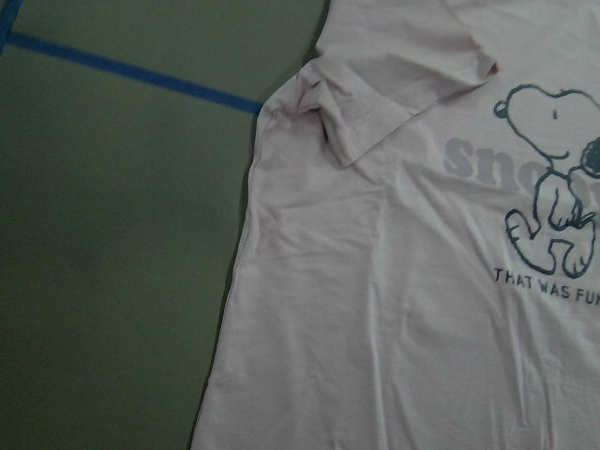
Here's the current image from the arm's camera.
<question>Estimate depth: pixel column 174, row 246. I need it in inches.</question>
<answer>It's roughly 11.4 inches from the lens.</answer>
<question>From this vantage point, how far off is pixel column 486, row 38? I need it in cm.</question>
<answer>I'd say 37.1 centimeters.</answer>
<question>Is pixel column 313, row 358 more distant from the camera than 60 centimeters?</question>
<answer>No</answer>
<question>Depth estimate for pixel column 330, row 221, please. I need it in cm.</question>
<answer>That's 31.3 centimeters.</answer>
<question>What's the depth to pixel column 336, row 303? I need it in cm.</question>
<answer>I'd say 30.5 centimeters.</answer>
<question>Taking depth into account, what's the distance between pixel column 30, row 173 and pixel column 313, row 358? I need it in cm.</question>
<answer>About 21.9 centimeters.</answer>
